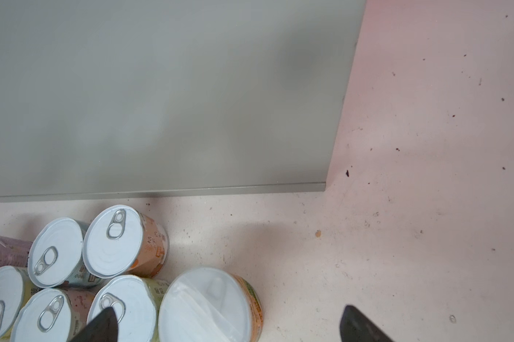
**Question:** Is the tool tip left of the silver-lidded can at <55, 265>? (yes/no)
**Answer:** No.

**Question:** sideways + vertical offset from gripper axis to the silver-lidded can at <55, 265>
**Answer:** Left by 19.0 cm, down by 12.0 cm.

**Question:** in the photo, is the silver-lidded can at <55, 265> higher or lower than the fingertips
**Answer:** Higher.

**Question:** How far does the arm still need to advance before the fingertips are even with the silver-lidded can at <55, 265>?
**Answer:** 14.9 cm.

